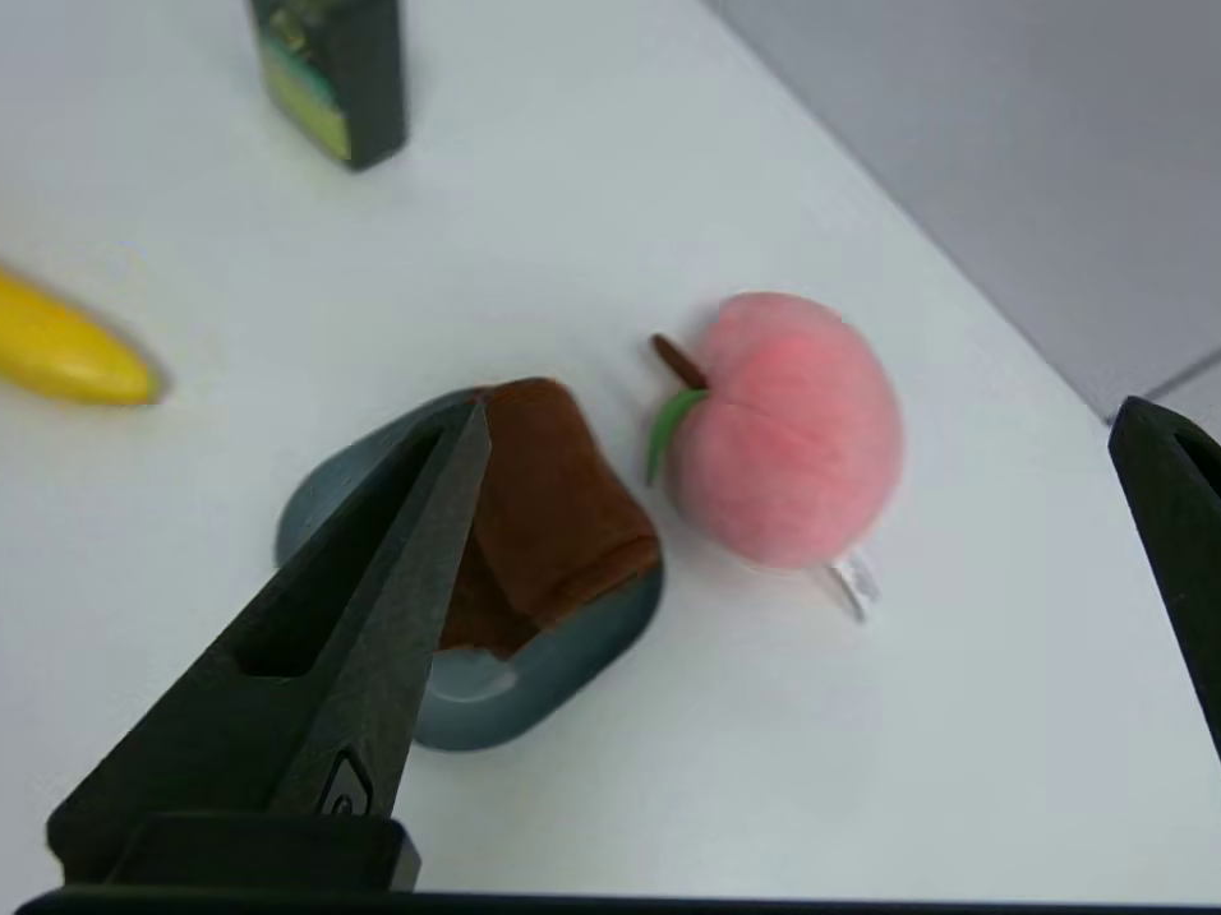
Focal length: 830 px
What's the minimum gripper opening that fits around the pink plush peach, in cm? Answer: 9.0 cm
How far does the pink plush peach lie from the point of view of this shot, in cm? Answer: 32.7 cm
